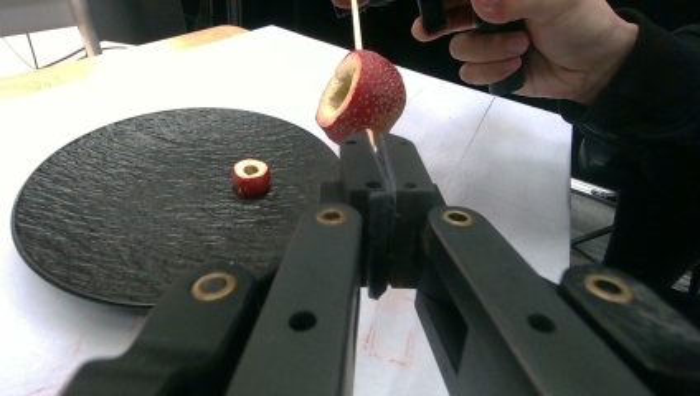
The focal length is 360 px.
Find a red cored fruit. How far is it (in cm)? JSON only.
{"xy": [251, 177], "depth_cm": 25.7}
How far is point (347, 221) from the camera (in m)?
0.08
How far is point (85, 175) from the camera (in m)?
0.24
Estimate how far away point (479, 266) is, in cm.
6.6
